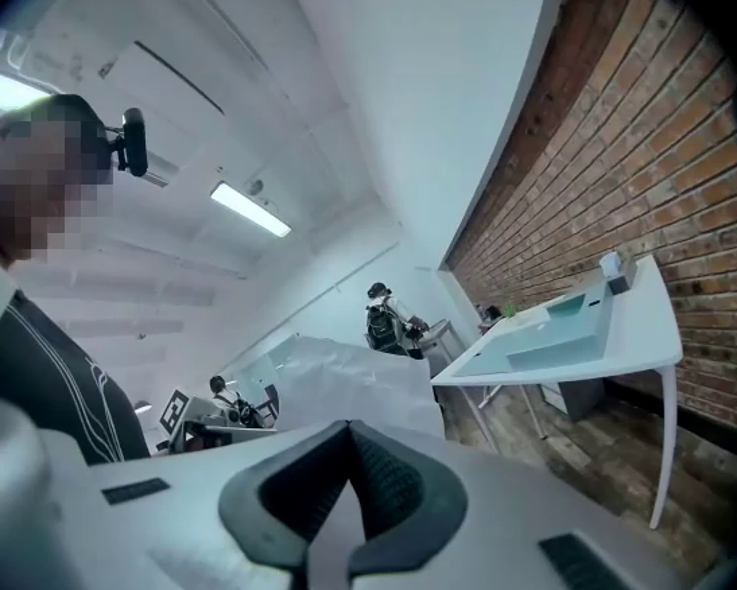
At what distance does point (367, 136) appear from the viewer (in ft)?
6.113

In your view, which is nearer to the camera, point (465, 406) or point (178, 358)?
point (465, 406)

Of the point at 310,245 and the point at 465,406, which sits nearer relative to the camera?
the point at 465,406

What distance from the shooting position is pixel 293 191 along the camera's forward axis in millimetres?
2447

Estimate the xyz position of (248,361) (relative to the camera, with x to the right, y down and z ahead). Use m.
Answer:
(-2.474, 1.358, 3.649)

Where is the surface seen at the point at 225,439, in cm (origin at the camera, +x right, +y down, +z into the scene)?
(-14.9, 15.0, 15.3)

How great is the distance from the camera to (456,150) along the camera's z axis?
0.945 meters

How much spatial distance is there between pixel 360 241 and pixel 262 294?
2.143m

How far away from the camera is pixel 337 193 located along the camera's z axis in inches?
114.73

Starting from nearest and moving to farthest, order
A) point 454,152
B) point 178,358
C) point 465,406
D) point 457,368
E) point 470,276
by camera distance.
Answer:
point 457,368 → point 454,152 → point 465,406 → point 470,276 → point 178,358

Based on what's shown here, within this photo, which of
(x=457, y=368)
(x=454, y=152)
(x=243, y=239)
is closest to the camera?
(x=457, y=368)

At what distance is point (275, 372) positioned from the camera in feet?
11.546

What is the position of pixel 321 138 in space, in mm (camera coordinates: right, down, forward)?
(-484, -1730, 1915)

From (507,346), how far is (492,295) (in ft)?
4.704

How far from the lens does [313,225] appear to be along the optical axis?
334.1 centimetres

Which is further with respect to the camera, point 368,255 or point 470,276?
point 368,255

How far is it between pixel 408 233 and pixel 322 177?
4.866 ft

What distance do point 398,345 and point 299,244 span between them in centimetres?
271.0

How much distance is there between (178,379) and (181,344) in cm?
78.6

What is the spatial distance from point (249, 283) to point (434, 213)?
11.870 ft

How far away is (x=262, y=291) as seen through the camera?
366.2 centimetres

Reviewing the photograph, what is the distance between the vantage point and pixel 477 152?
2.694ft

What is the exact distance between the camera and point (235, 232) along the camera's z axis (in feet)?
8.622
